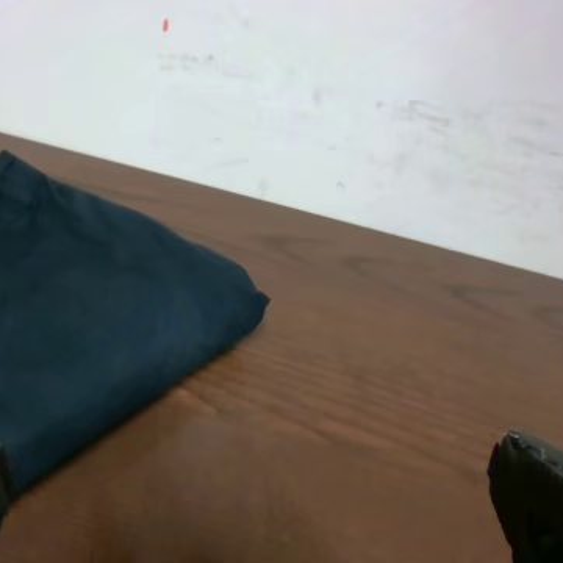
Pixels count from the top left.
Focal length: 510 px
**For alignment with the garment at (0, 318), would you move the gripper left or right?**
From what I can see, left.

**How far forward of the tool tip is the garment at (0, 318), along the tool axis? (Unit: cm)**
20 cm ahead.

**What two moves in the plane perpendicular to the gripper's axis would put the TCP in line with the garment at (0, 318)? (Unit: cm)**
Move 15 cm to the left and 8 cm down.

